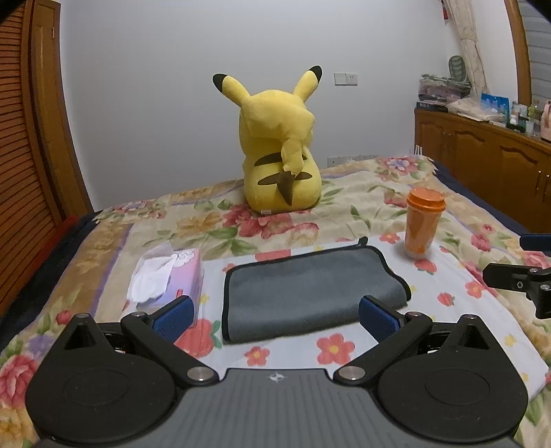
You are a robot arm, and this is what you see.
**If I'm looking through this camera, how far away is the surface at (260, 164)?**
70 cm.

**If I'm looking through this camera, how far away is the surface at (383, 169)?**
97 cm.

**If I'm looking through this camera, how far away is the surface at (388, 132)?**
168 cm.

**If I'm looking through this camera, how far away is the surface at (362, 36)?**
128 cm.

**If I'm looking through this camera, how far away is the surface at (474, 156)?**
115 cm.

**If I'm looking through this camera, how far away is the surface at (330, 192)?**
84 cm.

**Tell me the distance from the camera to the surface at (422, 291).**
39 cm.

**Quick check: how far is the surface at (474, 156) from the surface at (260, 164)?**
134 cm.

